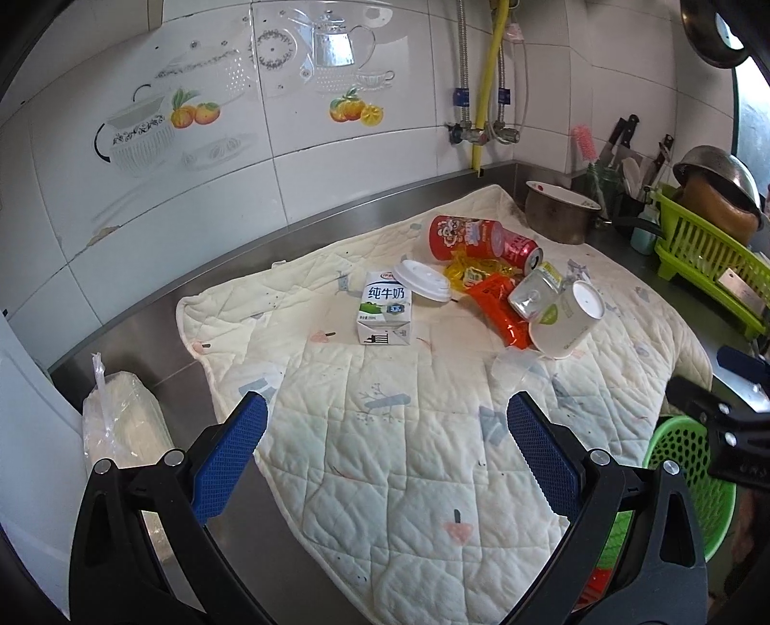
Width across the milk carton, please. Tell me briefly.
Measured across, the milk carton comes to 6.2 cm.

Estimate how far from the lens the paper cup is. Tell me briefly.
The camera depth at the paper cup is 27.0 cm.

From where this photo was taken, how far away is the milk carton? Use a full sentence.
The milk carton lies at roughly 34.4 cm from the camera.

